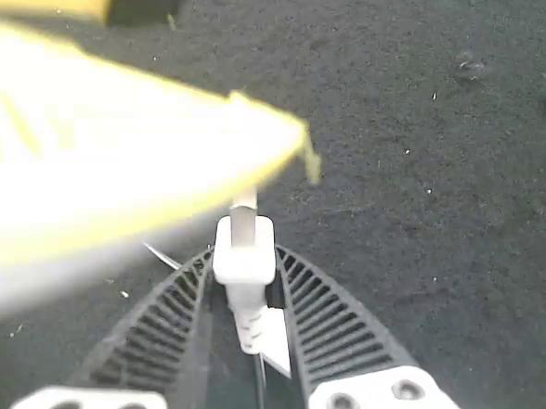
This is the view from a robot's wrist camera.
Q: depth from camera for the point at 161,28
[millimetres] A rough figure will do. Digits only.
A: 238
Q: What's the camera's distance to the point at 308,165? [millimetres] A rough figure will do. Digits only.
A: 213
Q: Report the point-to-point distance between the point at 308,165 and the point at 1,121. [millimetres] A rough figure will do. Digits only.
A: 180
